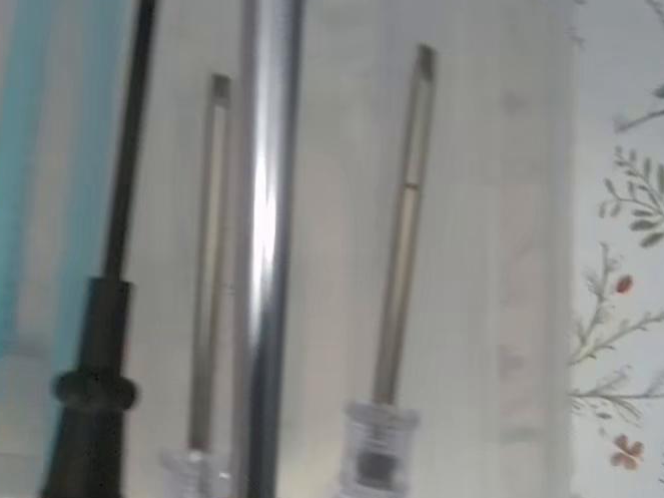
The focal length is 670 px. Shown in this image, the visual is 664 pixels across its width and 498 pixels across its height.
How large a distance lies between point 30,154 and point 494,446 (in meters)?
0.21

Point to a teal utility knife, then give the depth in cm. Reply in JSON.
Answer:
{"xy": [32, 203], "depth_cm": 15.5}

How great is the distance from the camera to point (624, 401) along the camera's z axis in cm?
29.3

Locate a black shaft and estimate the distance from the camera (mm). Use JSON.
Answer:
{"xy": [122, 197], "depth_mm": 129}

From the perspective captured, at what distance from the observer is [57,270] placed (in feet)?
0.51

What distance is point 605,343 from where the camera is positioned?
292mm

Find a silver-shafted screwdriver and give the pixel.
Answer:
(271, 153)

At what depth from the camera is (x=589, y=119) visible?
11.68 inches

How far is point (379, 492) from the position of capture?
5.30 inches

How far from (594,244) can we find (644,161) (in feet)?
0.13

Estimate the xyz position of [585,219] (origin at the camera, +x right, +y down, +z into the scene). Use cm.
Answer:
(10.0, -0.9, 29.3)

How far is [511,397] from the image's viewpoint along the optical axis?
0.918 feet

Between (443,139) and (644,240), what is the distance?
95mm

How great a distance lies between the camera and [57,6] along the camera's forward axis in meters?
0.16

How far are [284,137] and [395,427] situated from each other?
80 mm

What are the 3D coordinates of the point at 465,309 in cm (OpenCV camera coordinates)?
(5.1, 2.4, 27.7)

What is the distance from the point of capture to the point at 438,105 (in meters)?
0.28
